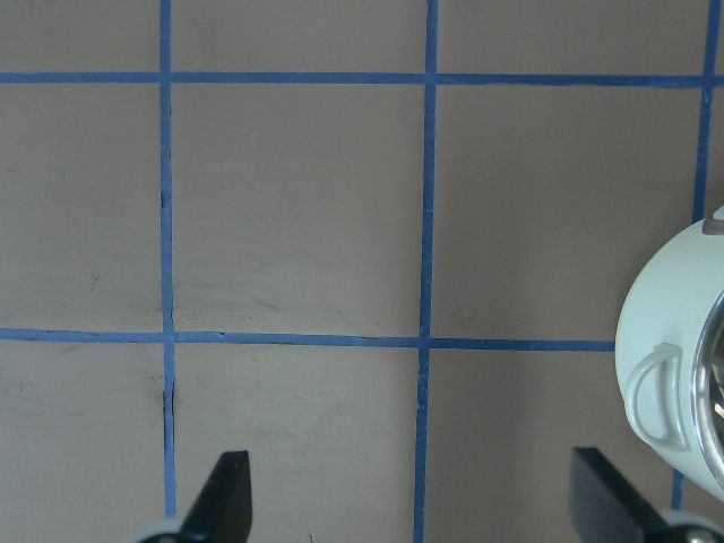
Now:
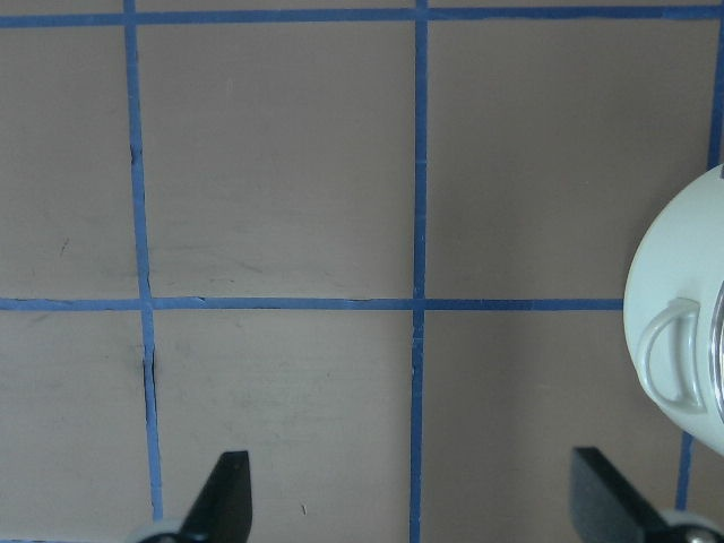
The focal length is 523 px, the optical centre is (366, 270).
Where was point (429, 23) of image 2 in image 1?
[437, 86]
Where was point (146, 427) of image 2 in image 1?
[163, 454]
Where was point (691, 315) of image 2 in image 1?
[674, 359]
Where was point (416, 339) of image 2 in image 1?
[422, 376]
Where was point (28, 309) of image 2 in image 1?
[58, 340]
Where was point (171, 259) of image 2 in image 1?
[194, 296]
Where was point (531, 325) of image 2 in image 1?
[529, 364]
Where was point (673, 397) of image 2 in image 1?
[660, 435]
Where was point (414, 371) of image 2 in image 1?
[419, 406]
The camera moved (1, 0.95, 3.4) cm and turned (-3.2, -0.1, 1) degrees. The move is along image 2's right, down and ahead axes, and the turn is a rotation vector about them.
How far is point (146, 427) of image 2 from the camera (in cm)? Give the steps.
Same point in image 1: (163, 454)
Lens distortion: small
Without the rotation = (163, 454) rotated by (3.2, 0.1, -1) degrees = (171, 425)
Disparity in x = 171 - 146 = 25 px
Pixels from centre = 171 - 366 = -195 px
Depth = (focal length * move right - pixels from centre * move ahead) / disparity = (523 * 1 - (-195) * 3.4) / 25 = (523 - (-663)) / 25 = 1186 / 25 = 47.4 cm
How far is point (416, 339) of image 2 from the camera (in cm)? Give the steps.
Same point in image 1: (422, 376)
Lens distortion: small
Without the rotation = (422, 376) rotated by (3.2, 0.1, -1) degrees = (424, 345)
Disparity in x = 424 - 416 = 8 px, too small to triangulate
Depth ~ 45.5 cm
